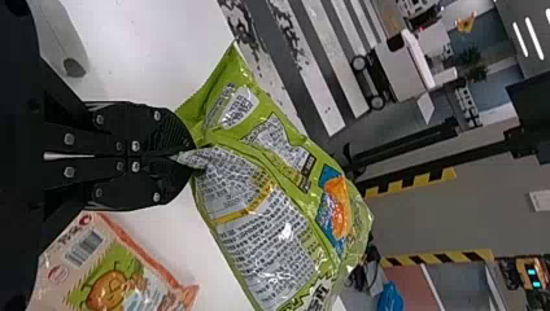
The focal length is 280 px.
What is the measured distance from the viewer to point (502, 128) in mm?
2104

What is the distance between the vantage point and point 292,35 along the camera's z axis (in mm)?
2499

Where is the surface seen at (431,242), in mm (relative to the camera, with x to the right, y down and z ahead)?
(1125, 658, 2073)

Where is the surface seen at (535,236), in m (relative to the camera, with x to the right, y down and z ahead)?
(1.563, 0.504, 1.710)

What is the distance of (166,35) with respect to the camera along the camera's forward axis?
0.450 m

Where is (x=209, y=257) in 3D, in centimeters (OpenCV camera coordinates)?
(-10.3, 15.2, 41.3)

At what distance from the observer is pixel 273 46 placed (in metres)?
2.181

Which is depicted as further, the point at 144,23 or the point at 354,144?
the point at 354,144

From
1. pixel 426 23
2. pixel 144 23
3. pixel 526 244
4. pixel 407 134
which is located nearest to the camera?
pixel 144 23

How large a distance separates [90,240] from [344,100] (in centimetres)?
284.5

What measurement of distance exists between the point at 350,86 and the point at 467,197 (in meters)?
1.776

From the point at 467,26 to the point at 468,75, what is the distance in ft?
9.200

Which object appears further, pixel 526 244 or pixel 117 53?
pixel 526 244

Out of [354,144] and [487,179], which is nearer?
[487,179]

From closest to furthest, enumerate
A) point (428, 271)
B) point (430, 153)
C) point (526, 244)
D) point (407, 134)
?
point (526, 244), point (430, 153), point (428, 271), point (407, 134)

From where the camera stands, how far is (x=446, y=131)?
182.1cm

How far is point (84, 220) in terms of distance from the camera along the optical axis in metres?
0.277

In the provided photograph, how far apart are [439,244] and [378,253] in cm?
46.3

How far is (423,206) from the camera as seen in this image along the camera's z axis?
201.4cm

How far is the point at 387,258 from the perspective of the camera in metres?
2.290

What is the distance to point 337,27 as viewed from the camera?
350.5 cm

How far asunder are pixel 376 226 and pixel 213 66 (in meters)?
2.102

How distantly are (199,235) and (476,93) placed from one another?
46.119 feet
